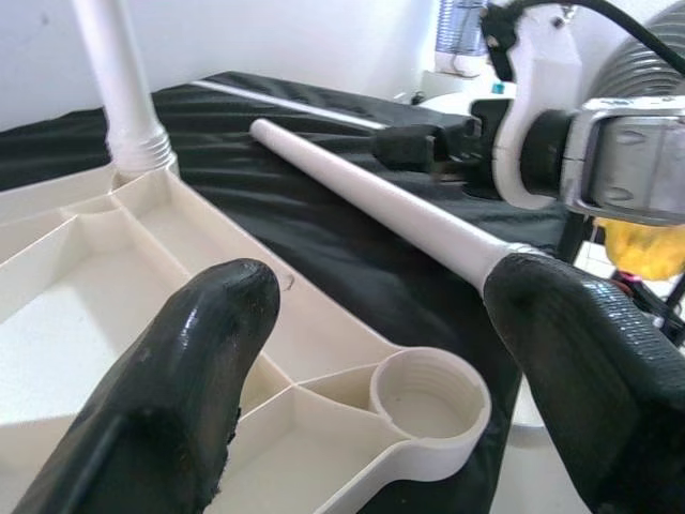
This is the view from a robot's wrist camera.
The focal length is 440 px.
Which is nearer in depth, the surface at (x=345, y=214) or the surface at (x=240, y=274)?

The surface at (x=240, y=274)

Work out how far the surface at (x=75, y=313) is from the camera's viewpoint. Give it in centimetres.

27.9 cm

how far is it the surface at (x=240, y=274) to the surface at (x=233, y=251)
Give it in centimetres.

23.7 cm

